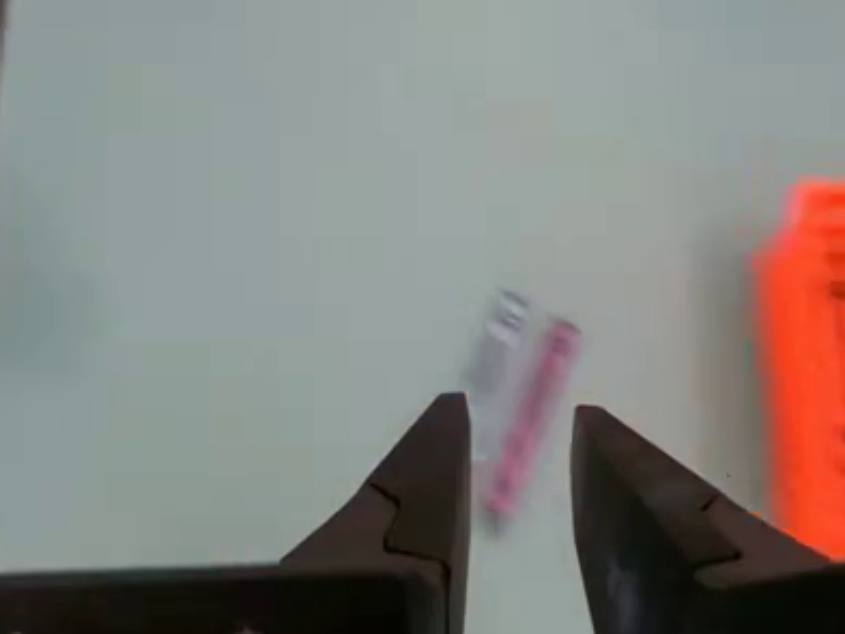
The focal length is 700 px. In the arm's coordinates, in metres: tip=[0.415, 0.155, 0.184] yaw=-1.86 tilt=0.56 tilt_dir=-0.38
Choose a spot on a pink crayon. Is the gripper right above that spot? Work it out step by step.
Pink crayon: at (564, 336)
Where the gripper would land: (464, 451)
Error right in the picture ~ 0.040 m
Error up in the picture ~ 0.046 m
Picture right, in the arm's axes = (cos(yaw), sin(yaw)) = (cos(-1.86), sin(-1.86)) = (-0.285, -0.958)
Picture up, in the arm's axes = (-sin(yaw), cos(yaw)) = (0.958, -0.285)
Move = error right * picture right + error up * picture up = 0.040 * (-0.285, -0.958) + 0.046 * (0.958, -0.285) = (0.033, -0.051) m
Goal = tip + move = (0.415, 0.155) + (0.033, -0.051) = (0.448, 0.104) m
Distance to move = sqrt(0.033**2 + (-0.051)**2) = 0.061 m
Lined up (within 0.02 m)? 0.061 >= 0.02, so no
